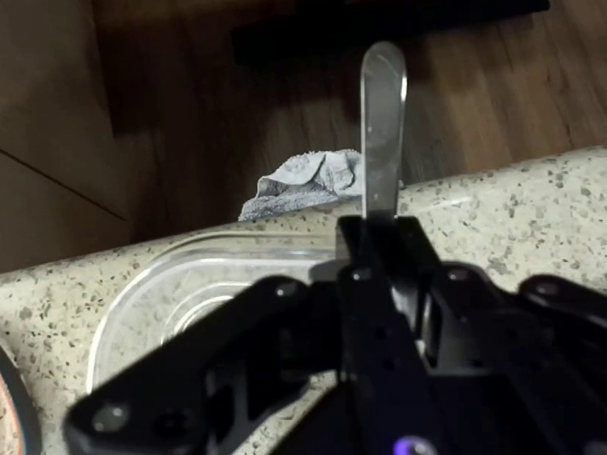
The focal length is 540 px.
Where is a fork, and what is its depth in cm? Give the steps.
Pixel: (383, 130)
Edges: (383, 42), (383, 216)
Size in pixels = 216 - 42 = 174 px
Actual size ~ 5.0 cm
Depth = focal length * actual size / size in pixels = 540 * 5.0 / 174 = 15.5 cm
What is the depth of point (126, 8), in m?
1.16
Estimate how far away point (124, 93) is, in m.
1.13
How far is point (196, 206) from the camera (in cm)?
108.6
